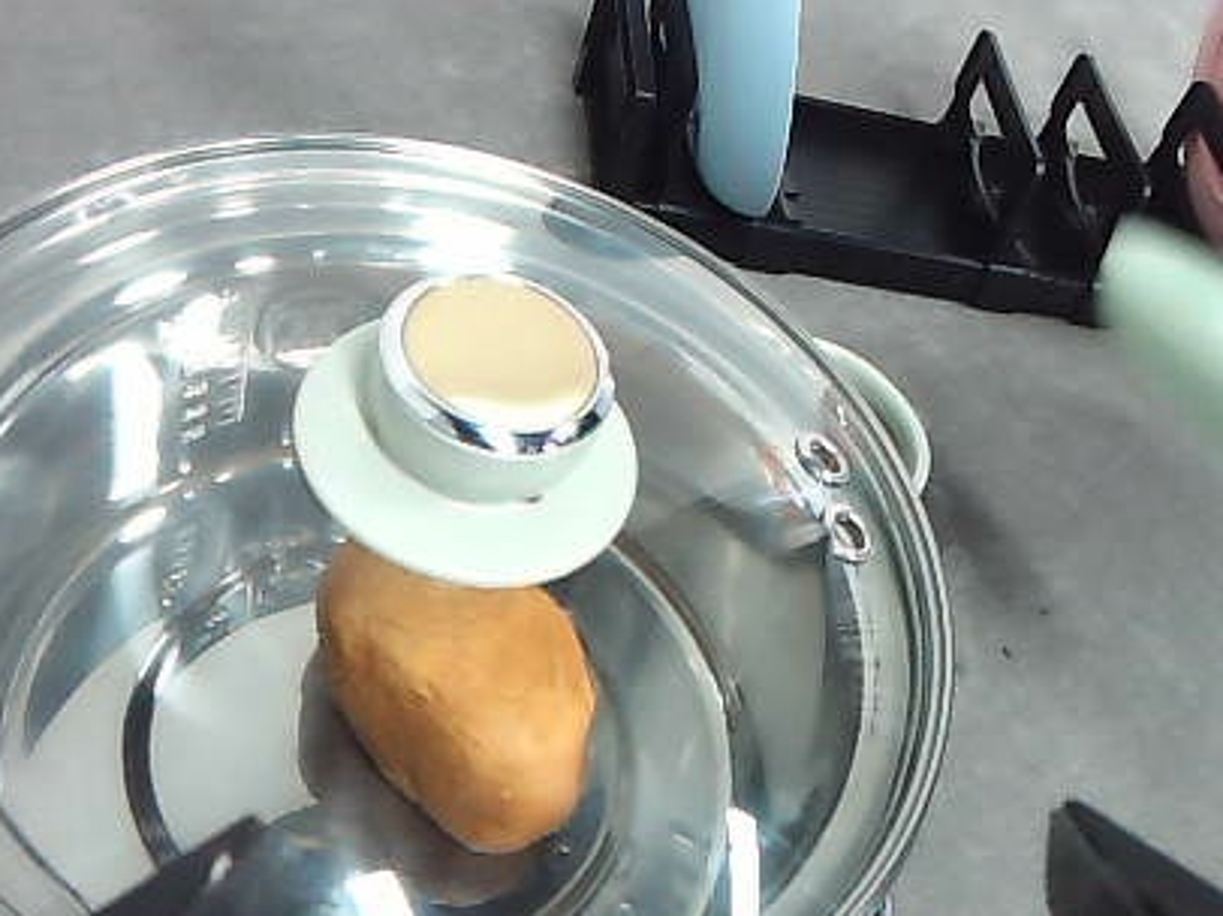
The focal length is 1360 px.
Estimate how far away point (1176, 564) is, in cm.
58.6
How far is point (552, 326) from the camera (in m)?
0.271
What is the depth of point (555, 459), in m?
0.262
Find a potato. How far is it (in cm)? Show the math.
Position in the image: (468, 691)
Endpoints: (332, 677), (590, 739)
Size in the image = √((590 − 332)² + (739 − 677)²) = 265 px
Actual size ≈ 6.8 cm
Distance = focal length × actual size / size in the image = 1360 × 6.8 / 265 = 34.9 cm
